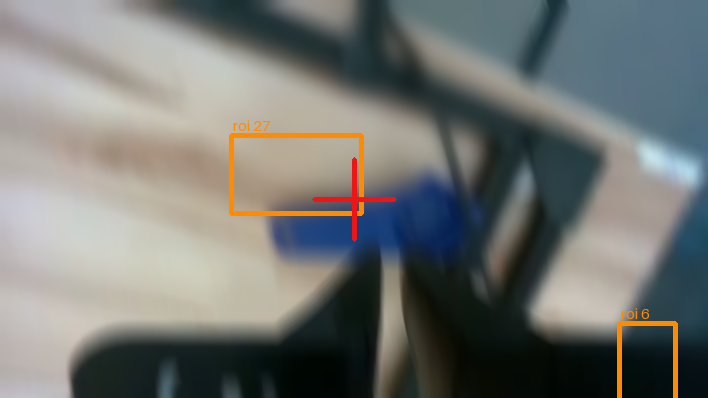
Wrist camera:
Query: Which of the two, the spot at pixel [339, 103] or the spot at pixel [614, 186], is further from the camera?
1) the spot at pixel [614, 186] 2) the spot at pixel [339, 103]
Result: 1)
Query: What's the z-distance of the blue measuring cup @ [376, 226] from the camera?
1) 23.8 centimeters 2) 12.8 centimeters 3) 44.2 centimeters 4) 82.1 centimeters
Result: 1)
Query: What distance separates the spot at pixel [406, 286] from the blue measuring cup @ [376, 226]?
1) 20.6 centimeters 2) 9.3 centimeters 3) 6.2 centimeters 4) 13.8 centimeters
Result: 4)
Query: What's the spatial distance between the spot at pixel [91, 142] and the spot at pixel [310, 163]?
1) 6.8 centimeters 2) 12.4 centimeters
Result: 2)
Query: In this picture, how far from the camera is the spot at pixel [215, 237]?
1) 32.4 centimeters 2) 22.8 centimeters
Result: 2)
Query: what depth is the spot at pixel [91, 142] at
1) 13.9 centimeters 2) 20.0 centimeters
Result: 2)
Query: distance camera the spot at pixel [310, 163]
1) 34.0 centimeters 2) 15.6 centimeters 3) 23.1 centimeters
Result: 3)
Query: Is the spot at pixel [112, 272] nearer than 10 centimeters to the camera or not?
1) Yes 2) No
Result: 2)
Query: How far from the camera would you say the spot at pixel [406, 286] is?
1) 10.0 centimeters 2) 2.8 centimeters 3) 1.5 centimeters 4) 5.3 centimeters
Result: 1)
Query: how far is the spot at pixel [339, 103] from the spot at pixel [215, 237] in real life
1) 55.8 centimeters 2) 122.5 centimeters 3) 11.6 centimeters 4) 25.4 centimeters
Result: 3)
